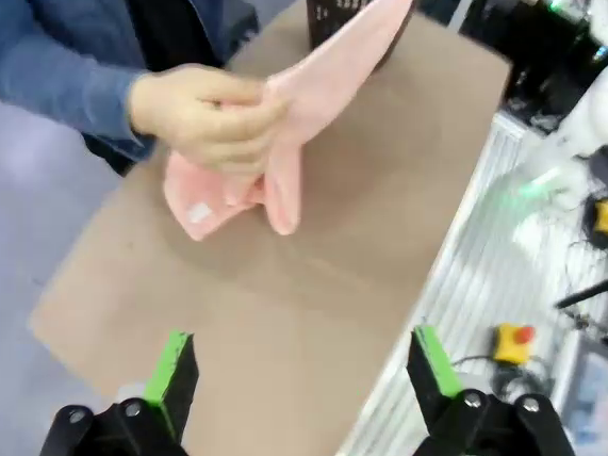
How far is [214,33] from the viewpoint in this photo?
73.7 centimetres

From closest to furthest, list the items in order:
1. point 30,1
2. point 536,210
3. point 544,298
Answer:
point 30,1, point 544,298, point 536,210

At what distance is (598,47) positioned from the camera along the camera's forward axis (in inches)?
69.22

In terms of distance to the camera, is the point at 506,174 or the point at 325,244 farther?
the point at 506,174

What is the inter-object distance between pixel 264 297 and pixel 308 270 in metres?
0.090

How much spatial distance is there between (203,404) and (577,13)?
6.881 feet

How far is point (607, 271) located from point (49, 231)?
7.186 feet

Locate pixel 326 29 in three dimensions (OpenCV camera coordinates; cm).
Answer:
(4.6, -41.3, 73.2)

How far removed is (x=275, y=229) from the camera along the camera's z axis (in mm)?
642

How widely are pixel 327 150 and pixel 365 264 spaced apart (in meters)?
0.242

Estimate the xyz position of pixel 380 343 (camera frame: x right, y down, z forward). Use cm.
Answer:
(13.0, 19.6, 62.7)

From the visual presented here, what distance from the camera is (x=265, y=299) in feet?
2.118

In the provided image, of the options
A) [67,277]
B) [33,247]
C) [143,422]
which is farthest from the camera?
[33,247]

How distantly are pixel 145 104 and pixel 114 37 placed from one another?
293 mm

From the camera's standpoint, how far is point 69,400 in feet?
4.347

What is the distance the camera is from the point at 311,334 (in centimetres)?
62.9

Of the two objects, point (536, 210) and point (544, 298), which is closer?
point (544, 298)

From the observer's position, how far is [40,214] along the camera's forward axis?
1596mm

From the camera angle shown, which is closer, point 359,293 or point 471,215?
point 359,293

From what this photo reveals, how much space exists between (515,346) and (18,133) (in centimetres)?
248.7

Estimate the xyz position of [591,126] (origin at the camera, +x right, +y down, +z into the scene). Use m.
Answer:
(0.662, -0.236, 0.695)

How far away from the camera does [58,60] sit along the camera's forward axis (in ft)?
1.328

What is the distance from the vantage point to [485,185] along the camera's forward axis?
91.7 cm
